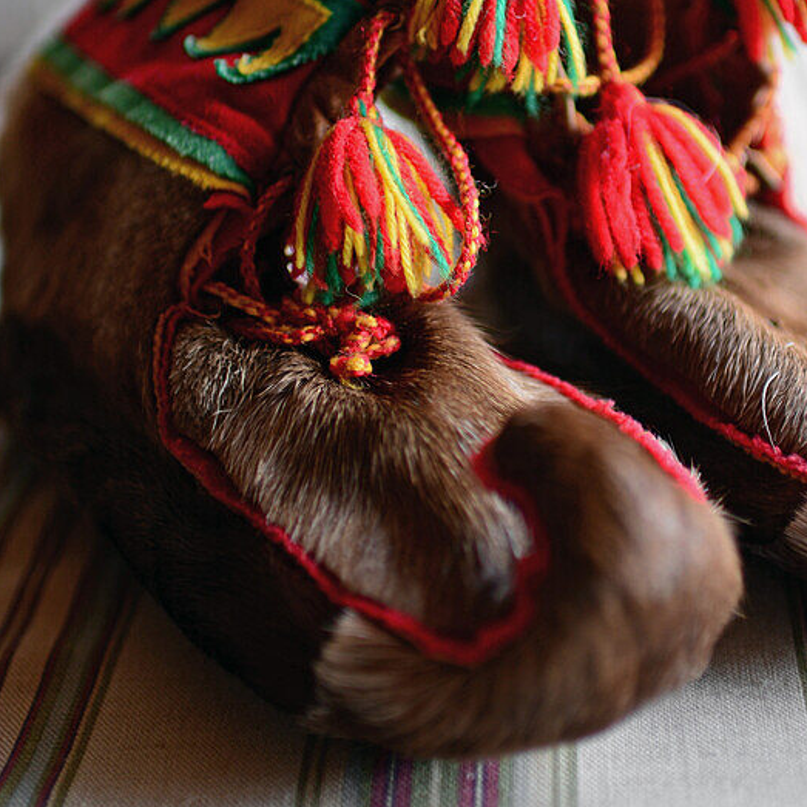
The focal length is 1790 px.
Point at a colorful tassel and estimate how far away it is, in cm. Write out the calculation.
Location: (658, 192)
Edges: (607, 82), (702, 283)
Size in the image = sqrt((702 - 607)^2 + (283 - 82)^2) = 222 px
Real size ≈ 4.8 cm
Distance = focal length * real size / size in the image = 1790 * 4.8 / 222 = 38.7 cm
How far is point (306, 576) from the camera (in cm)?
34.4
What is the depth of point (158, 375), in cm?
38.2
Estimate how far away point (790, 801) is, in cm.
35.4
